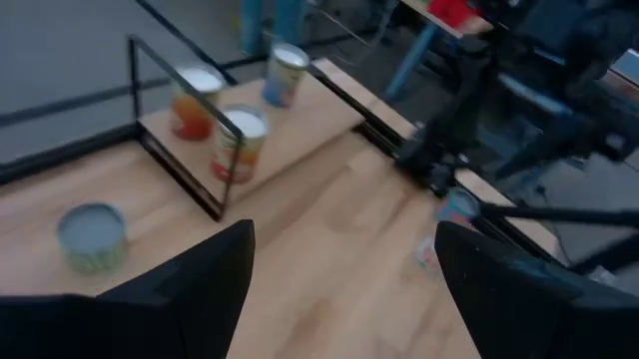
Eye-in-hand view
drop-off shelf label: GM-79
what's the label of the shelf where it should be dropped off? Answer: it should go to the shelf labeled GM-79.
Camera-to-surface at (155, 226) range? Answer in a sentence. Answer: It's about 44.4 cm away.
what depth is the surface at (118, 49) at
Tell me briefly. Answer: 195.7 cm from the camera.
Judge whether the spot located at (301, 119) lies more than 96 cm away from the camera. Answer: No.
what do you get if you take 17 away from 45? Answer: 28
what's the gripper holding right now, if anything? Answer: nothing, it looks empty
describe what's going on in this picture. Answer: it's a blurry, tilted view of a light wooden tabletop with several can-shaped items on it and a thin black frame standing among them. two dark gripper fingers reach in from the bottom, and there's a dark robot arm or similar equipment on the right.
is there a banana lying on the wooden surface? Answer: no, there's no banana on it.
